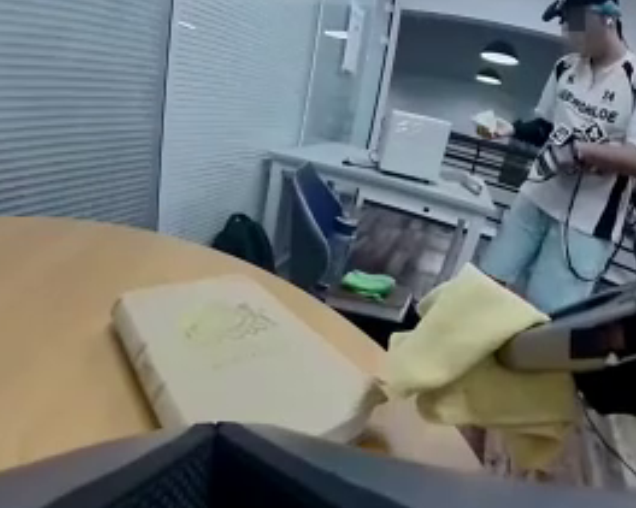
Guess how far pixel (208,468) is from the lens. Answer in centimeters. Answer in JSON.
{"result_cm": 9.3}
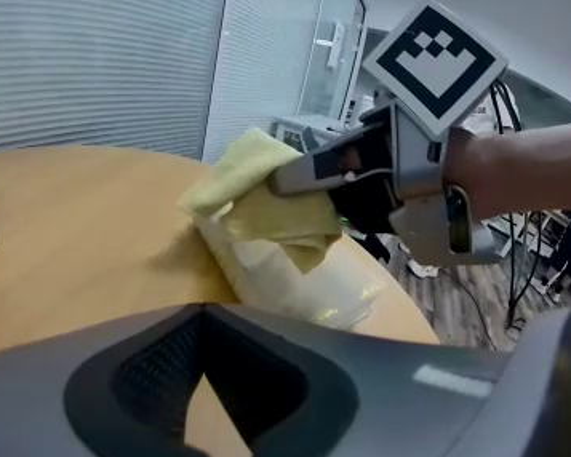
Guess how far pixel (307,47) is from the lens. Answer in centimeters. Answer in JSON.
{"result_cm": 159.3}
